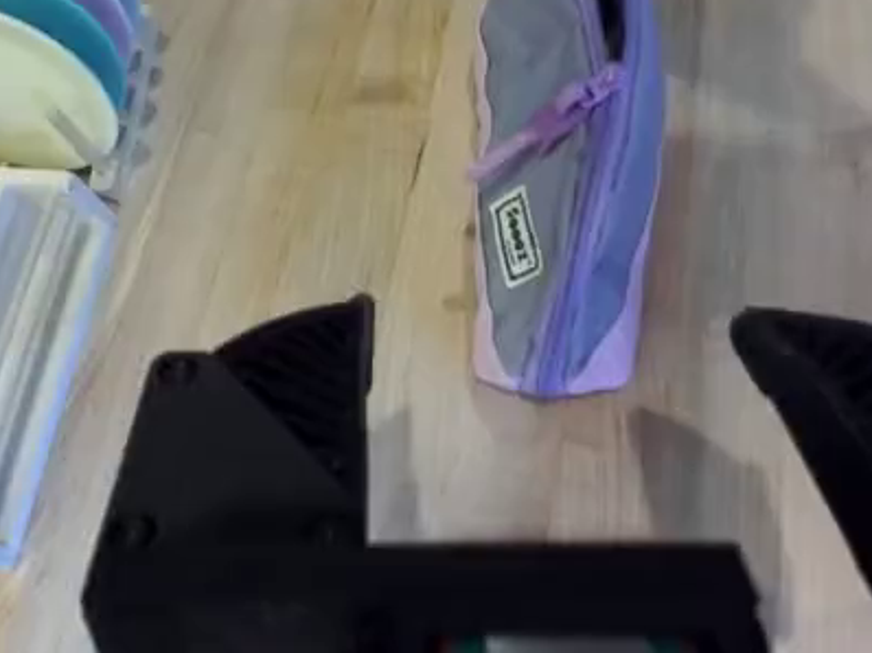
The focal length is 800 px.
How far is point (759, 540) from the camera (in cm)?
32.9
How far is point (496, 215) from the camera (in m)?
0.347
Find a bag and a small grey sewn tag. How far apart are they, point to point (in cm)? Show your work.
Bag: pixel (568, 64), depth: about 33.4 cm
Small grey sewn tag: pixel (509, 211), depth: about 34.2 cm
Gap across the image: about 6.5 cm
Depth gap = 34.2 - 33.4 = 0.8 cm
Distance = sqrt(gap across the image^2 + depth gap^2) = sqrt(6.5^2 + 0.8^2) = 6.5 cm
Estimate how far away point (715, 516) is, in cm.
33.5
